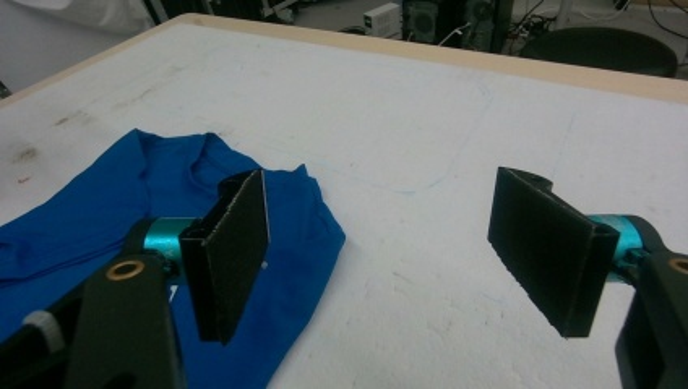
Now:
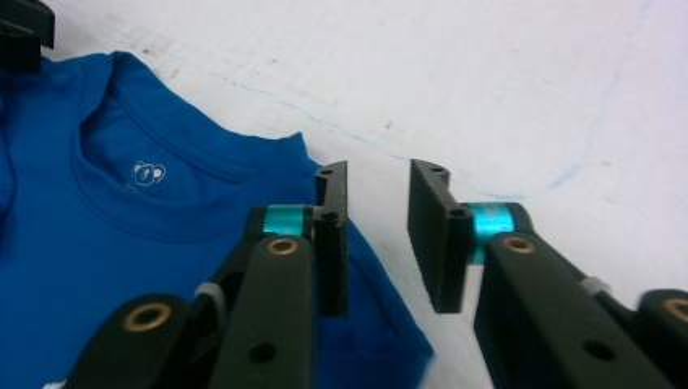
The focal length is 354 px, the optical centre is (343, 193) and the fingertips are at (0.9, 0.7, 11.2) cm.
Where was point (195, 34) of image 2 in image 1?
[247, 125]
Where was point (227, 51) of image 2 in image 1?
[266, 133]
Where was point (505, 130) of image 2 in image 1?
[409, 164]
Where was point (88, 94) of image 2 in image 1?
[192, 154]
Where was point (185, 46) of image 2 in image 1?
[242, 131]
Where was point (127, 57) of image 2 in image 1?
[212, 135]
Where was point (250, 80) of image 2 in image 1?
[279, 146]
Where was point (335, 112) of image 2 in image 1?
[324, 160]
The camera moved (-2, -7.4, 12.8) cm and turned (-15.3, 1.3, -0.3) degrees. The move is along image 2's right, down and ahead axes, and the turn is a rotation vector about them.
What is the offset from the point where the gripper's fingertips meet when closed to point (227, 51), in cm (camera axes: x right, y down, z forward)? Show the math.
In image 1: (266, 133)
Lens distortion: small, but the shift is too small to rely on once the turn is undone
Depth by eye ≈ 19.7 cm
Right of the camera = (x - centre x) × depth / focal length = (227 - 343) × 19.7 / 354 = -6.5 cm
Down from the camera = (y - centre y) × depth / focal length = (51 - 193) × 19.7 / 354 = -7.9 cm
From the fingertips = (right, down, depth) - fingertips = (-6.5, -7.9, 19.7) - (0.9, 0.7, 11.2) = (-7.4, -8.6, 8.5) cm
Between the fingers? no
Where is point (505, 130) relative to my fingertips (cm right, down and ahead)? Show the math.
In image 1: (409, 164)
Lens distortion: small
With the camera's turn undone = (409, 164) rotated by (15.3, -1.3, 0.3) degrees = (405, 65)
Disparity in x = 405 - 505 = -100 px
Pixels from centre = 405 - 343 = 62 px
Depth = (focal length × move right - pixels from centre × move ahead) / disparity = (354 × (-2) - 62 × 12.8) / (-100) = (-708 - 793.6) / (-100) = -1501.6 / (-100) = 15.0 cm
Right of the camera = (x - centre x) × depth / focal length = (505 - 343) × 15.0 / 354 = 6.9 cm
Down from the camera = (y - centre y) × depth / focal length = (130 - 193) × 15.0 / 354 = -2.7 cm
From the fingertips = (right, down, depth) - fingertips = (6.9, -2.7, 15.0) - (0.9, 0.7, 11.2) = (6.0, -3.4, 3.8) cm
Between the fingers? no
